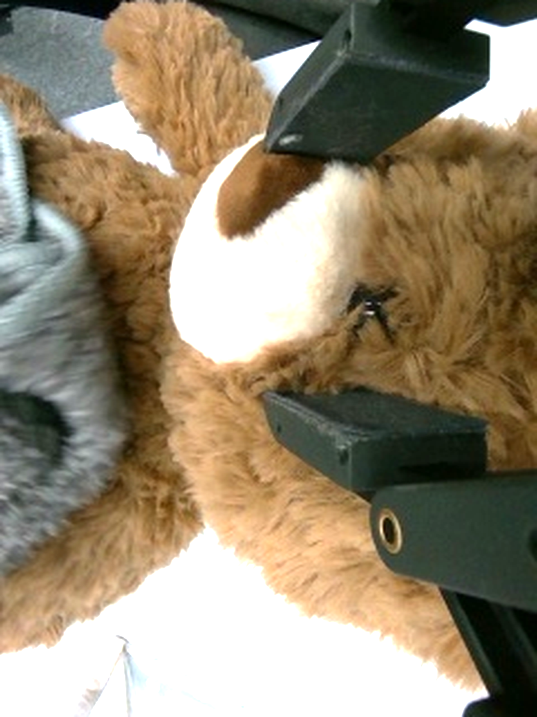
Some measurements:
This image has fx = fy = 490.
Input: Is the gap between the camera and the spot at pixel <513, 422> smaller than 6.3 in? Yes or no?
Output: Yes
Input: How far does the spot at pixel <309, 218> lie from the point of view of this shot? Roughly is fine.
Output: About 3 in
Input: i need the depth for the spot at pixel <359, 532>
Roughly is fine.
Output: About 3 in
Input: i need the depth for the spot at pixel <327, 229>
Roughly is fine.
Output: About 3 in
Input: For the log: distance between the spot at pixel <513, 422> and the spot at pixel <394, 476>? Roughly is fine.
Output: About 1 in
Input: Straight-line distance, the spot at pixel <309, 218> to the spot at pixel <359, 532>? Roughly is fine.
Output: About 2 in
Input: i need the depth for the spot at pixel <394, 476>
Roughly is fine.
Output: About 3 in
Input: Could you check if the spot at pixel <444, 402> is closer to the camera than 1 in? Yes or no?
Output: No
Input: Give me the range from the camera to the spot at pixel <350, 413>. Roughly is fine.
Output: About 3 in
